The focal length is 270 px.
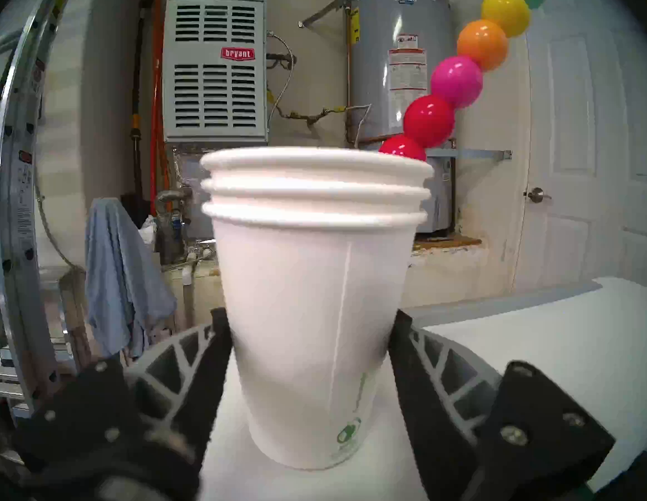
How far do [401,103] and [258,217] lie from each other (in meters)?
1.457

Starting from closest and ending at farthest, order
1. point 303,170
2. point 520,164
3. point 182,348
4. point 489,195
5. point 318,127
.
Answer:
point 303,170 → point 182,348 → point 520,164 → point 489,195 → point 318,127

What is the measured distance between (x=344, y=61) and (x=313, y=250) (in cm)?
204.9

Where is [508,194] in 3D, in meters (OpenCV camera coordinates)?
(0.939, -0.280, 1.292)

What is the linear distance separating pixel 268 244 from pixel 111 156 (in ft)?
4.282

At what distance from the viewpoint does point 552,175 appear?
1091 mm

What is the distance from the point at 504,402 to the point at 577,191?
142.7cm

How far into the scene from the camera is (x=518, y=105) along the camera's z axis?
1.156m

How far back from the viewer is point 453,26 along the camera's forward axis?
4.572 ft

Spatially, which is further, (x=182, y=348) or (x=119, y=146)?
(x=119, y=146)

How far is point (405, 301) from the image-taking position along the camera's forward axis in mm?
1332

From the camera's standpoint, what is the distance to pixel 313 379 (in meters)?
0.081

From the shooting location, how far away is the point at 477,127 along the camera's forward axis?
1399 millimetres

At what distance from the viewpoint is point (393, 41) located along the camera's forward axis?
1.208 m

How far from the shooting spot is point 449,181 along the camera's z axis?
1.407m

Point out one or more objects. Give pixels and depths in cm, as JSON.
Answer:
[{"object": "paper cups", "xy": [314, 304], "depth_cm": 7.1}]

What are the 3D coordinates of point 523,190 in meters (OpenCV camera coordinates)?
(0.976, -0.291, 1.222)

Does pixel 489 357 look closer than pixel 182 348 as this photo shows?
No
